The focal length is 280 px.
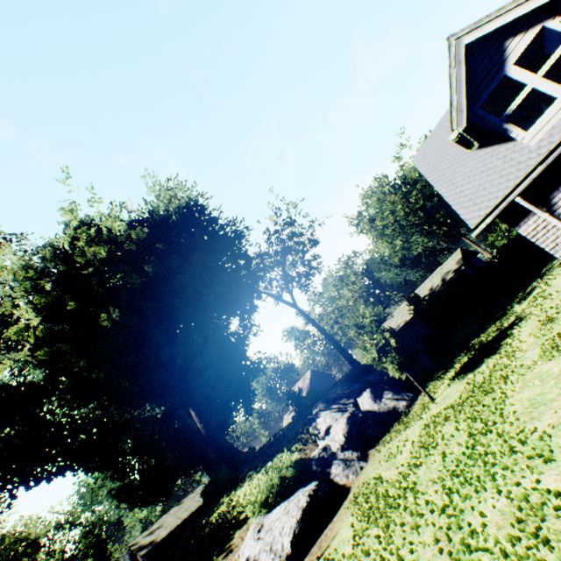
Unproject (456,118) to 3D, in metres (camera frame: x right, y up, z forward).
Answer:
(4.48, 4.12, 7.15)

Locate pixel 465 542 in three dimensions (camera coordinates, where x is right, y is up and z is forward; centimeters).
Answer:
(285, -404, 434)

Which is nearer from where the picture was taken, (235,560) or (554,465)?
(554,465)

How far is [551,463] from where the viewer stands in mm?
4309

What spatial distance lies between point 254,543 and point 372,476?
14.9 feet

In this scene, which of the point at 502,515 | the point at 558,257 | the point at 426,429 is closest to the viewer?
the point at 502,515

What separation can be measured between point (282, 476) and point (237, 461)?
1378 centimetres

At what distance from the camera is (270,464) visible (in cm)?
1481

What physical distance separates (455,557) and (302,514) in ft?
22.0

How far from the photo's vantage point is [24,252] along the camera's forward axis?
85.2 feet

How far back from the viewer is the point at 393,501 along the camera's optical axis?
7.09 metres

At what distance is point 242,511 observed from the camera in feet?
39.9

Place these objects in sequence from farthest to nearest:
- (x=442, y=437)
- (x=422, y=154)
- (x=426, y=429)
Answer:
(x=422, y=154) > (x=426, y=429) > (x=442, y=437)

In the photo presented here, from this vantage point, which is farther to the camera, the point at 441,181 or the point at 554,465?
the point at 441,181

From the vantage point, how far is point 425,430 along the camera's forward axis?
9367mm

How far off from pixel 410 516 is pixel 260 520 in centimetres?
664

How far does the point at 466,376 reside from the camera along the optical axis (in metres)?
11.2

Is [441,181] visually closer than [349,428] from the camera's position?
Yes

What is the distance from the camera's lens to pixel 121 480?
33188mm

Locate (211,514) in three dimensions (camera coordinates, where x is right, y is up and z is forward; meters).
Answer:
(-3.82, -12.97, 15.58)

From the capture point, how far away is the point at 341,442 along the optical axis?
42.1ft

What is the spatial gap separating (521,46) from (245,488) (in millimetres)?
19248

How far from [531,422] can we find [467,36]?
8.75 m
